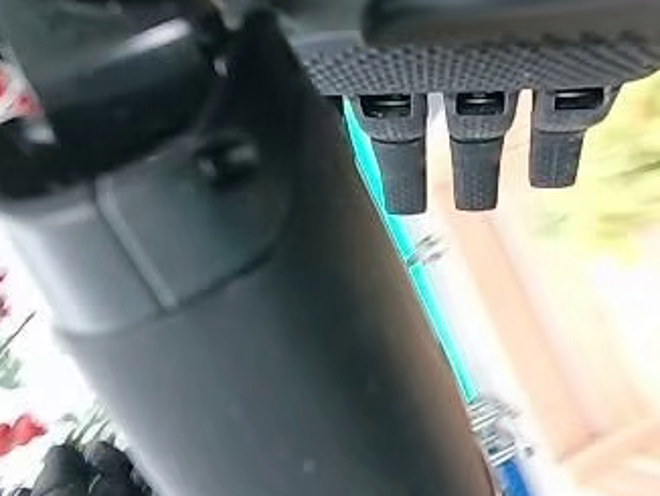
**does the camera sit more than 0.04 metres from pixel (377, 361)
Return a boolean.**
true

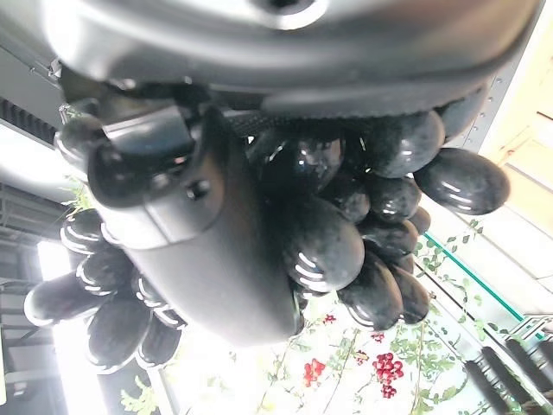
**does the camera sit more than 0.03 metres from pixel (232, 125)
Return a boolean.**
true

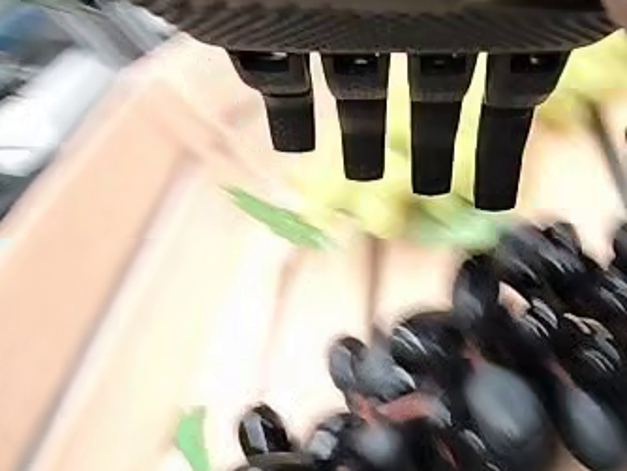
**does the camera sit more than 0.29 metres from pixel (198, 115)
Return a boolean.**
true

